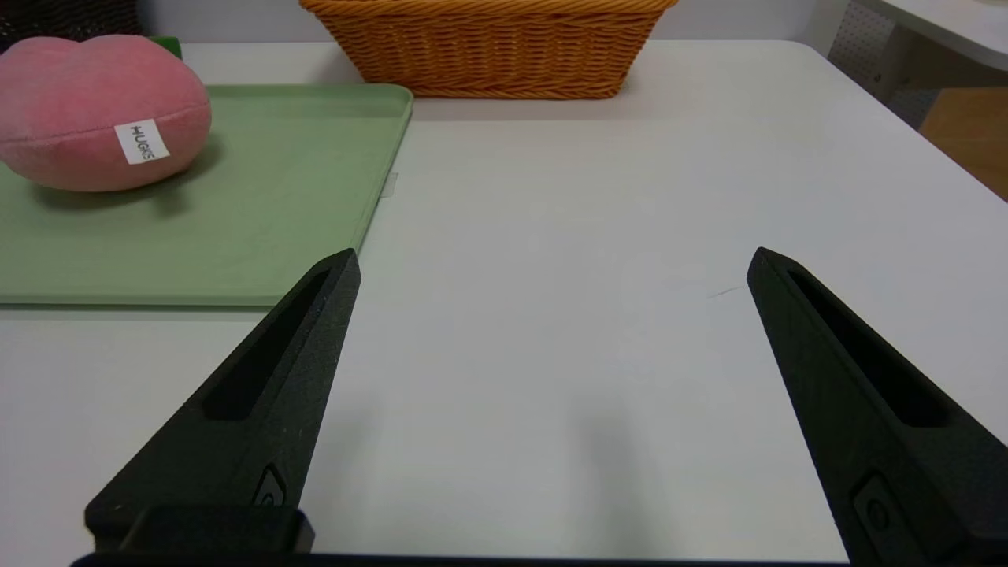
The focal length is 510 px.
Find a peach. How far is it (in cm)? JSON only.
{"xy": [98, 110], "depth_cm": 28.5}
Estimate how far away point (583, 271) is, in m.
0.281
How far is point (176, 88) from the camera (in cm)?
31.6
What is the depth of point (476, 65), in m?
0.423
